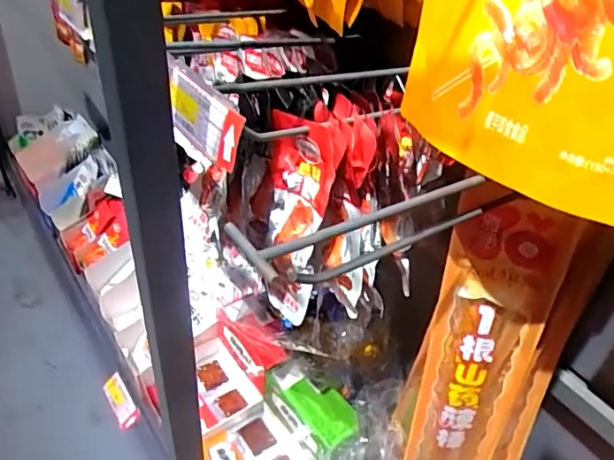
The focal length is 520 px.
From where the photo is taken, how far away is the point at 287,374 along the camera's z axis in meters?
0.763

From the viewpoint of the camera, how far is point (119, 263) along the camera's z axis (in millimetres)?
1062

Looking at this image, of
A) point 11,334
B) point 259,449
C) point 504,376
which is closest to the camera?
point 504,376

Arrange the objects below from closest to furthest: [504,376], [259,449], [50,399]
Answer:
[504,376]
[259,449]
[50,399]

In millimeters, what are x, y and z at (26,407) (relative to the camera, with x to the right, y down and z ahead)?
(-552, 349, 1019)

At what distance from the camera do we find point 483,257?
16.74 inches

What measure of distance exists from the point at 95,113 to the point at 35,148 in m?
0.347

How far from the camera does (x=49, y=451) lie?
0.934m

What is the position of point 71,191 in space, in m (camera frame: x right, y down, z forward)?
(-0.558, -0.091, 1.225)

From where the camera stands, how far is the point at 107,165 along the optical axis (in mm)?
1240

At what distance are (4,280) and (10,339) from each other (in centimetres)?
25.6

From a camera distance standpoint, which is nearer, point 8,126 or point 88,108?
point 8,126

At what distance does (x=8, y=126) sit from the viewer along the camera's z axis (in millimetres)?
1503

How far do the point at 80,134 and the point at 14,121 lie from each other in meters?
0.265

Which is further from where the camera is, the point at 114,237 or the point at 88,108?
the point at 88,108

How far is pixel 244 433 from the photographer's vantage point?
2.644ft

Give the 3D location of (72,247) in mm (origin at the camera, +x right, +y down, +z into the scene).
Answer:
(-518, 38, 1140)

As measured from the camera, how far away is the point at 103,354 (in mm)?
1026

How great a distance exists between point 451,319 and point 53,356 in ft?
2.994

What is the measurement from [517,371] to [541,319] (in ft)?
0.233

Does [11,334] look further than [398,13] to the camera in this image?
Yes

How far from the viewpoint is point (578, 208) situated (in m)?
0.293

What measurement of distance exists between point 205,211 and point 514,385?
0.352 m
